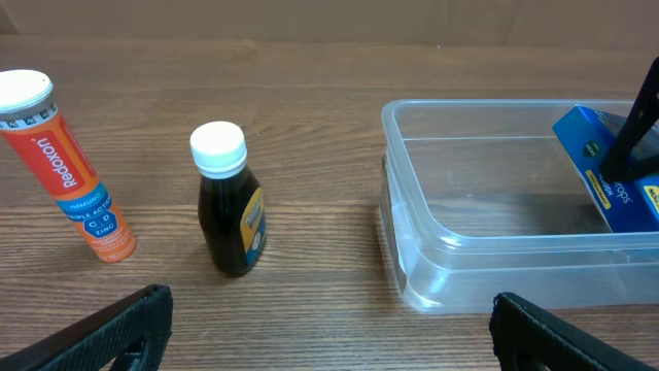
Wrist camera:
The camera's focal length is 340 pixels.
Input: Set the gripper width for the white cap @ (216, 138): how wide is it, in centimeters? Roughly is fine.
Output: 3 cm
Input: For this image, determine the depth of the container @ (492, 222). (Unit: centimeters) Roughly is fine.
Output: 30 cm
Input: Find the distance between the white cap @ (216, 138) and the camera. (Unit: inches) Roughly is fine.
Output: 7 in
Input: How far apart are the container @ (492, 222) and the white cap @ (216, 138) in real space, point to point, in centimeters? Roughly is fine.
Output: 24 cm
